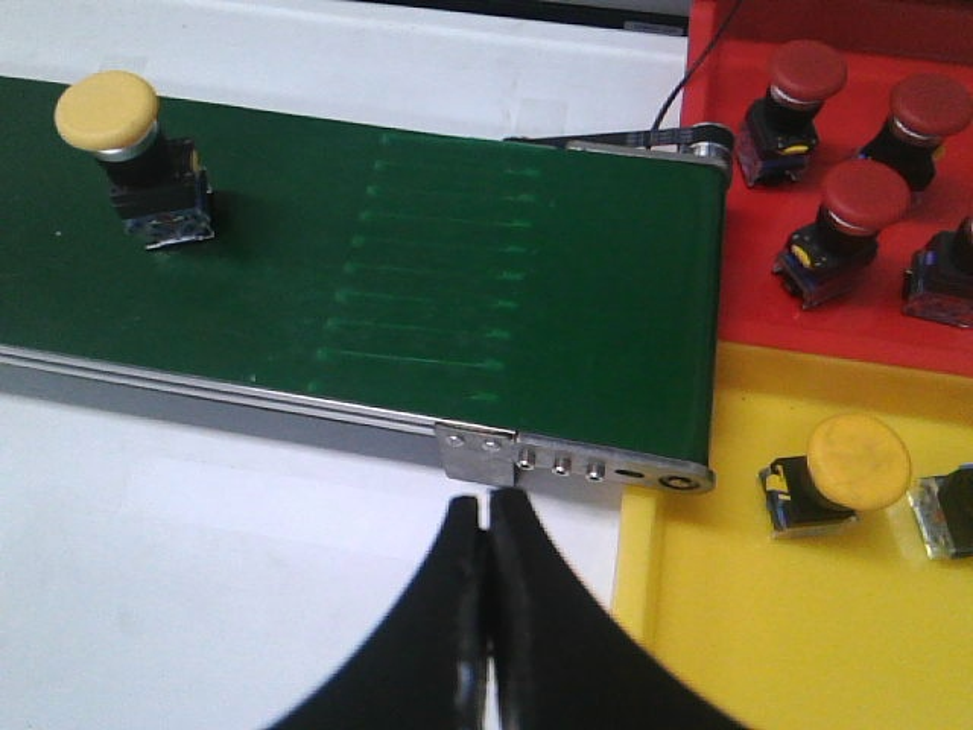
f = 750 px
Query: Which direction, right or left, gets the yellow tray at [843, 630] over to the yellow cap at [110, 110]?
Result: left
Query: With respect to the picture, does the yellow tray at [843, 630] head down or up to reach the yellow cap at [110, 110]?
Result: up
